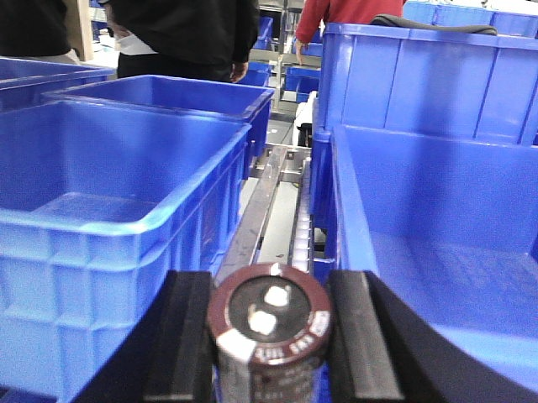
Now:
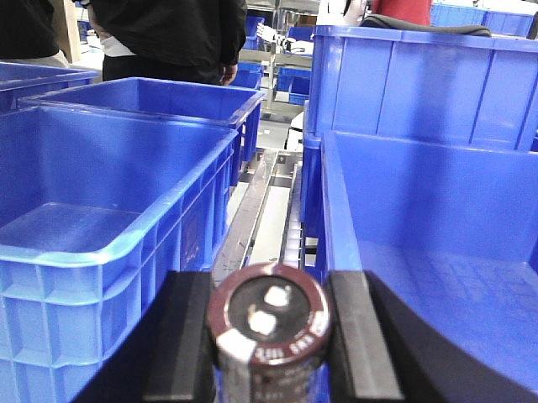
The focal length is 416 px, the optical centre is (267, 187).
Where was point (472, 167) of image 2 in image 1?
[476, 161]
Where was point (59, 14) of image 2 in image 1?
[72, 14]
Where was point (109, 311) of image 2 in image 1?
[142, 279]
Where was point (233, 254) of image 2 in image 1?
[246, 242]
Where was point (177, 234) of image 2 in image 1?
[199, 216]
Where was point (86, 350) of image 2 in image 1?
[121, 313]
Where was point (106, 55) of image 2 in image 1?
[122, 54]
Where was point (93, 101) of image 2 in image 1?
[111, 96]
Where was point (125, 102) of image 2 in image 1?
[141, 97]
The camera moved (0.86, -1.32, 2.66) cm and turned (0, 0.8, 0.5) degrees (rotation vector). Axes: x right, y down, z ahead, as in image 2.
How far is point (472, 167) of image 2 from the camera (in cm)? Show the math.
Match in image 1: (476, 161)
Lens distortion: small
With the camera's turn undone = (476, 161) rotated by (0, -0.8, -0.5) degrees = (469, 159)
Disparity in y = 159 - 167 = -8 px, too small to triangulate
Depth by eye ≈ 57.1 cm
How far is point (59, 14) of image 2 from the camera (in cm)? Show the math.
Match in image 1: (72, 14)
Lens distortion: small
With the camera's turn undone = (72, 14) rotated by (0, -0.8, -0.5) degrees = (63, 15)
Disparity in x = 63 - 59 = 4 px, too small to triangulate
Depth by eye ≈ 163.8 cm
